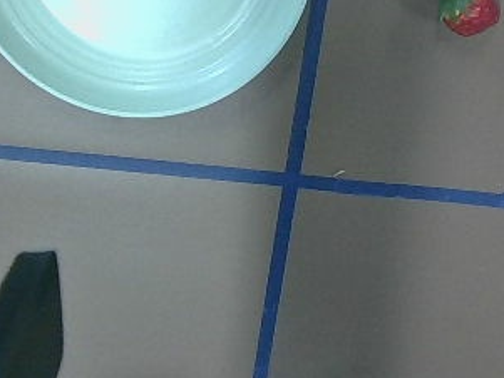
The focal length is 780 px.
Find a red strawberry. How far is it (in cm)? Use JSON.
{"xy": [468, 5], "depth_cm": 43.6}
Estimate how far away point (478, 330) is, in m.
0.540
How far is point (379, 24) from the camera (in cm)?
46.7
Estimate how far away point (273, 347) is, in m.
0.543
